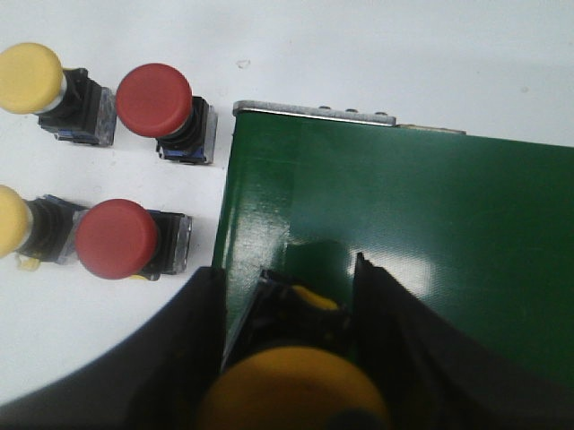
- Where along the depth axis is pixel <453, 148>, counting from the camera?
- 20.8 cm
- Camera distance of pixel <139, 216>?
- 20.8 cm
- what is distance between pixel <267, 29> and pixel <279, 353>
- 25.2 cm
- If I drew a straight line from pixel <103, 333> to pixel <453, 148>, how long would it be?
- 23.0 cm
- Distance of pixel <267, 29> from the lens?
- 29.9 cm
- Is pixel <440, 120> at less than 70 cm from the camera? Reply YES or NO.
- YES
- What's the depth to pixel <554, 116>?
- 27.6 cm
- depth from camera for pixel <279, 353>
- 9.4 cm
